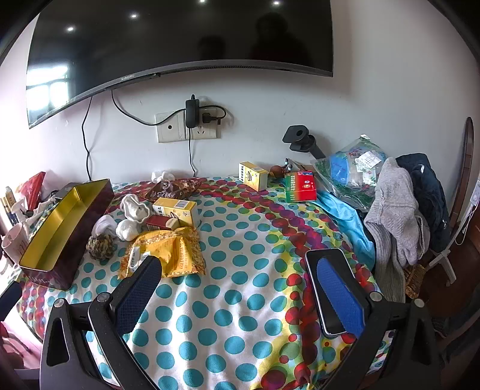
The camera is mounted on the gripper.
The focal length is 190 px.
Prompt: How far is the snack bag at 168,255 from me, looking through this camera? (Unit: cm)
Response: 24.4 cm

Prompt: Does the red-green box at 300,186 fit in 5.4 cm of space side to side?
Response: nope

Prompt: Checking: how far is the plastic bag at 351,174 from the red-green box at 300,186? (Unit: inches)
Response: 5.7 in

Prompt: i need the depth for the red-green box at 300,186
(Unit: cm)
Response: 41.8 cm

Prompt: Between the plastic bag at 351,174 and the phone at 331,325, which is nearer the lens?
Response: the phone

